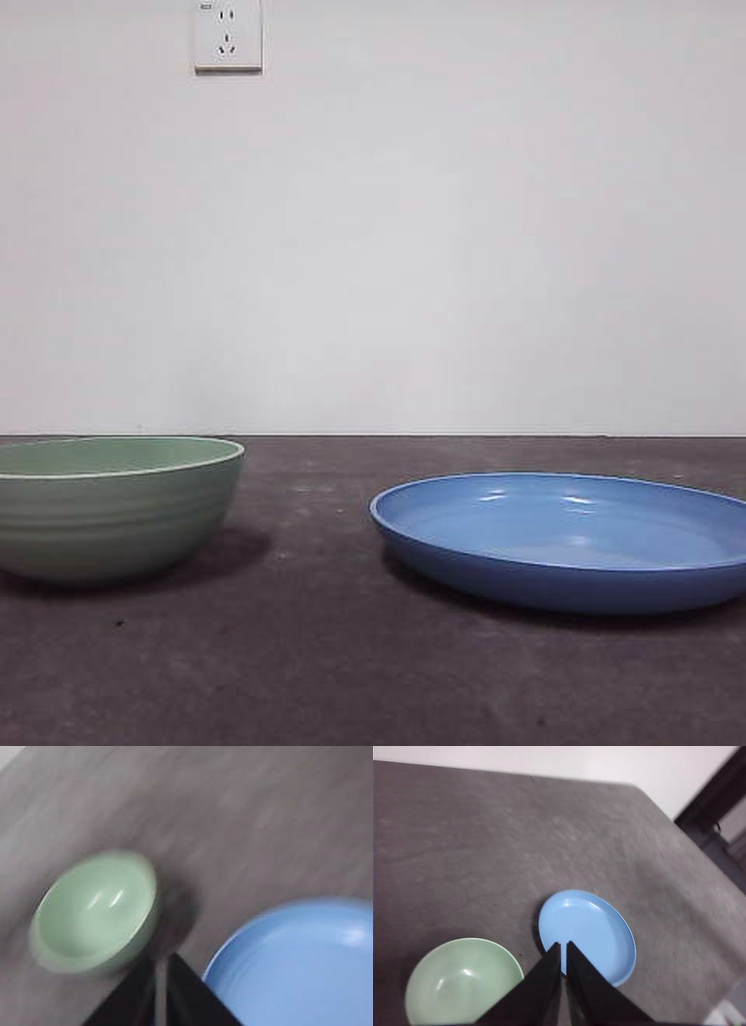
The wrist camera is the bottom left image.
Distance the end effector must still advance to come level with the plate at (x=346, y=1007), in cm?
22.5 centimetres
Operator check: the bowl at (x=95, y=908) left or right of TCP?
Left
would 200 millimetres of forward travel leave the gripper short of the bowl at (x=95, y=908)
Yes
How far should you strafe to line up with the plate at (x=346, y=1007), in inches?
Right by 5.8 inches
